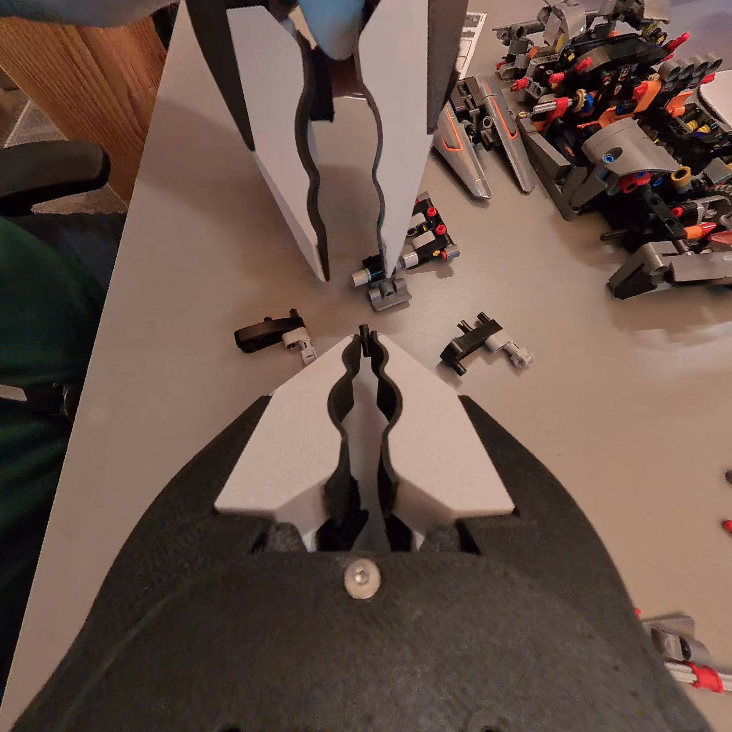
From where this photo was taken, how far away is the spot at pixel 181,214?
236 mm.
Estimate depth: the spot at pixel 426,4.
Depth: 103 mm.
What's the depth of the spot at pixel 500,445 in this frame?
Around 79 mm.
